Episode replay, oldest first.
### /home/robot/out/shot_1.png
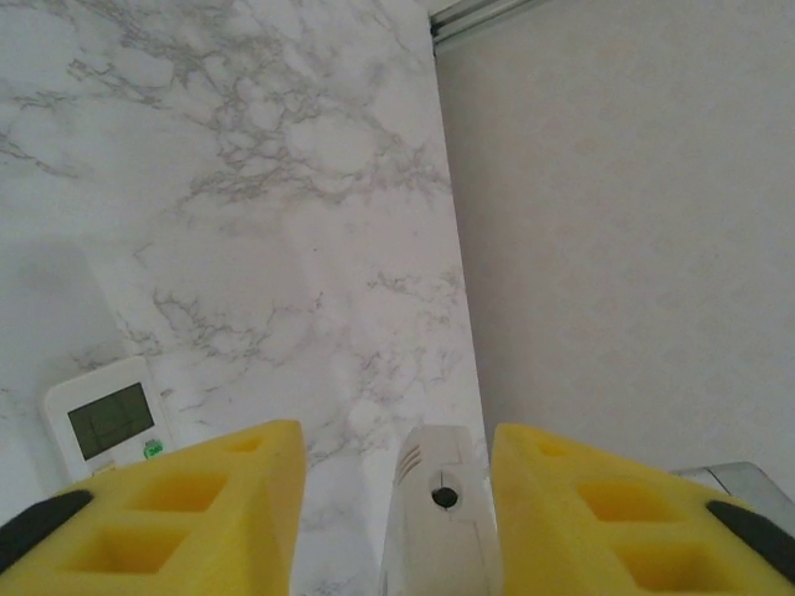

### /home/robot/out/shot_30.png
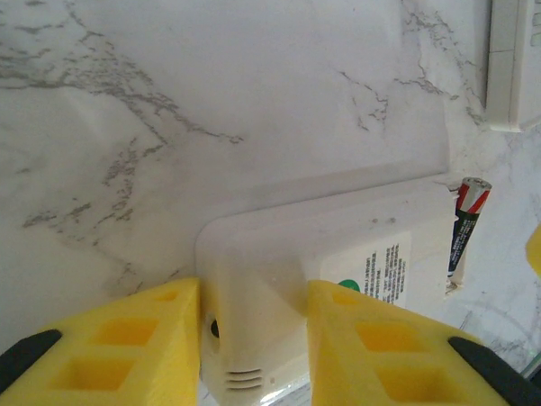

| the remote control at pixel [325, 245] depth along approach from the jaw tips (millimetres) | 5 |
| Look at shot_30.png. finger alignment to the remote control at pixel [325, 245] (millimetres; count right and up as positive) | [+18, +14] |
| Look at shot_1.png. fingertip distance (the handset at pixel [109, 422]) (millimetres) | 222 |
